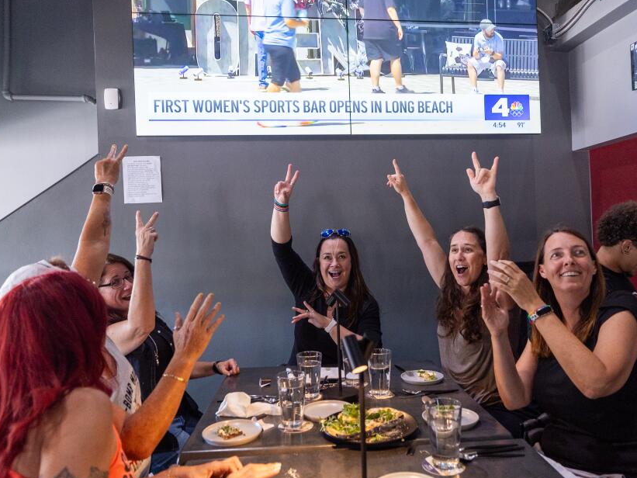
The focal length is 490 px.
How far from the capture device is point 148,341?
8.11 ft

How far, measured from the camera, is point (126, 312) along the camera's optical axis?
2559 millimetres

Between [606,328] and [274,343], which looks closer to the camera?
[606,328]

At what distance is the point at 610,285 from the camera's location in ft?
7.50

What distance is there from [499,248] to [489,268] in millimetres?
817

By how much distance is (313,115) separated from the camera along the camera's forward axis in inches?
141

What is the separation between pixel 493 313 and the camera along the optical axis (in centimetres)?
199

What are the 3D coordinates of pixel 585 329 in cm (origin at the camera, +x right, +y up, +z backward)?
(105, -35, -188)

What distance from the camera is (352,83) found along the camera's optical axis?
3583 millimetres

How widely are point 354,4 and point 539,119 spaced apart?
5.39 ft

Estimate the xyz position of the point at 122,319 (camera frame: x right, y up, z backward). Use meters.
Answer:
(-0.94, -0.39, -2.45)

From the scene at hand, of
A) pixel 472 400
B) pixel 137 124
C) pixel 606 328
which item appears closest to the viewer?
pixel 606 328

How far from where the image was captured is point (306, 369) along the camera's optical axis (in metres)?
2.23

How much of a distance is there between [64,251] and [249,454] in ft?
8.55

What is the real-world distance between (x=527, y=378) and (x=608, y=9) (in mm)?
2522

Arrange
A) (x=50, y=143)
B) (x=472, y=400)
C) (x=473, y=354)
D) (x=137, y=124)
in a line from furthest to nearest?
(x=50, y=143) → (x=137, y=124) → (x=473, y=354) → (x=472, y=400)

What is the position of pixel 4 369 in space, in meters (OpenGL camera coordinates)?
(-0.65, -0.27, -1.06)

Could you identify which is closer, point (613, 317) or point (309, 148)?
point (613, 317)

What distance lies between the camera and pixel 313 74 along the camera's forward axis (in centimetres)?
357

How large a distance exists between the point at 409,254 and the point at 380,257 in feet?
0.72

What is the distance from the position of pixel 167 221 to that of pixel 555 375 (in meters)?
2.73

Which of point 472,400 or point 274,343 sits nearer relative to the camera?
point 472,400

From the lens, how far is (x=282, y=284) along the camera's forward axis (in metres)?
3.63
